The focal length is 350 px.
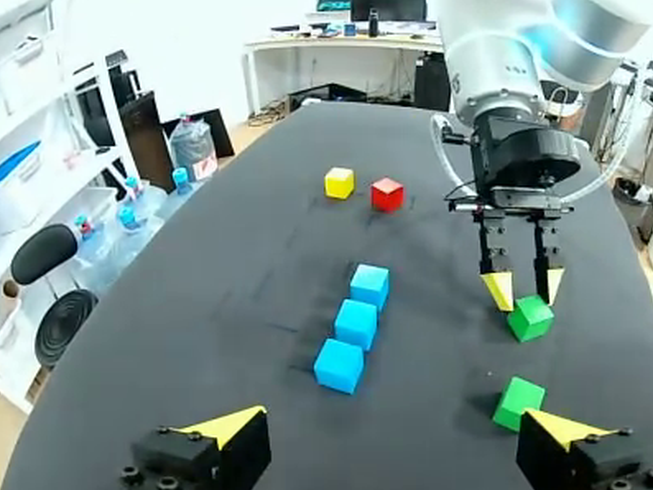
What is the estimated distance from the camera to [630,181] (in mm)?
1385

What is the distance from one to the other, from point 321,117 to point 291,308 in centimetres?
53.2

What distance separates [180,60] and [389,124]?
7.158ft

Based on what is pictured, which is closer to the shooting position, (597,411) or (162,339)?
(597,411)

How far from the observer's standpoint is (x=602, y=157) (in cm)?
203.0

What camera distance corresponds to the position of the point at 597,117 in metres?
1.969

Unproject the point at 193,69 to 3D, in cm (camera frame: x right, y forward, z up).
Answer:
(-105.3, 224.7, 132.4)

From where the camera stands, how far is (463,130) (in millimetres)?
646

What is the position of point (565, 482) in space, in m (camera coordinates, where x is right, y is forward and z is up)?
(0.053, 0.052, -0.055)

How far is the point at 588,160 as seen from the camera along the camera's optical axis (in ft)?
1.811

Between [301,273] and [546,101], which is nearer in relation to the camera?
[301,273]

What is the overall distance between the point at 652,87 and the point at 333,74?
2758 mm

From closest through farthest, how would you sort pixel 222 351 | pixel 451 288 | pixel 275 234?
pixel 222 351 < pixel 451 288 < pixel 275 234

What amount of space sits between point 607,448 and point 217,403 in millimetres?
288

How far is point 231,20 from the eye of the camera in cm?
234.3

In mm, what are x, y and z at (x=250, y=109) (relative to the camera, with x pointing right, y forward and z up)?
(-729, 2973, 1244)

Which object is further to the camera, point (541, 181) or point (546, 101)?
point (546, 101)

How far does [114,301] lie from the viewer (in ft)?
1.246

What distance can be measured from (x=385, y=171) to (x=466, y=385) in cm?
36.0

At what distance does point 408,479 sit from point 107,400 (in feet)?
0.973

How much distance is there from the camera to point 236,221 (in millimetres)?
469

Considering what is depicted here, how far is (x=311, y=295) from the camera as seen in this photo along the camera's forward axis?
13.92 inches

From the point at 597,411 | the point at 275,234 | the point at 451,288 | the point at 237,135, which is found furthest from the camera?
the point at 237,135
